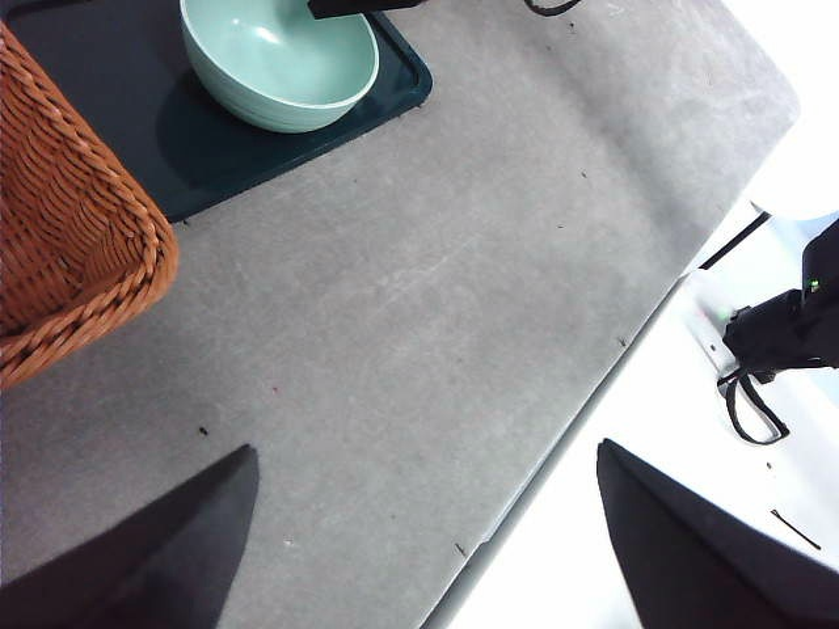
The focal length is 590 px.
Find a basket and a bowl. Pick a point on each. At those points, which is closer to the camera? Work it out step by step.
Basket: pixel (88, 248), depth ~ 29.2 cm
Bowl: pixel (286, 71), depth ~ 42.1 cm
Comparison: 29.2 < 42.1
Answer: basket
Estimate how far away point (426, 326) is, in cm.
39.7
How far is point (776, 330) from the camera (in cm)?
49.5
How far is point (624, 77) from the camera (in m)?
0.637
